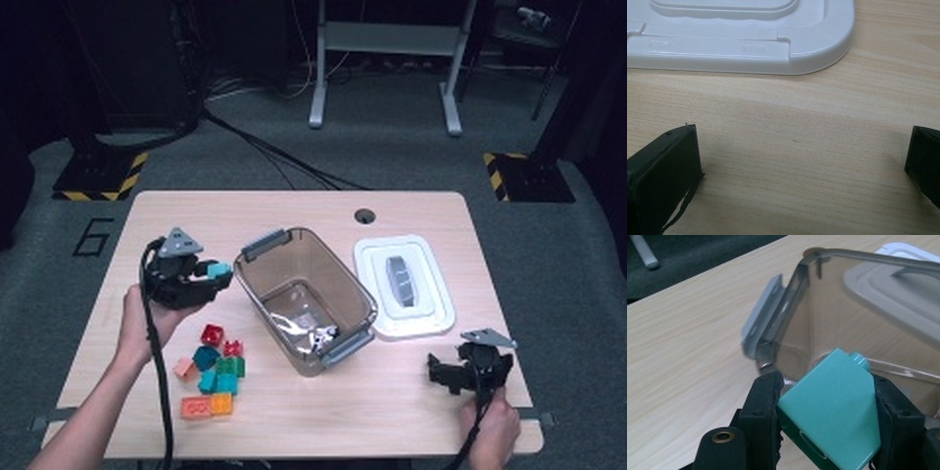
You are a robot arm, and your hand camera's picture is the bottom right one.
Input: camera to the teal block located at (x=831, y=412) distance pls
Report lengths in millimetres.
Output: 90 millimetres
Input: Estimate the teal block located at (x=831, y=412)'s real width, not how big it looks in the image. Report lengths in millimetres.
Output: 35 millimetres
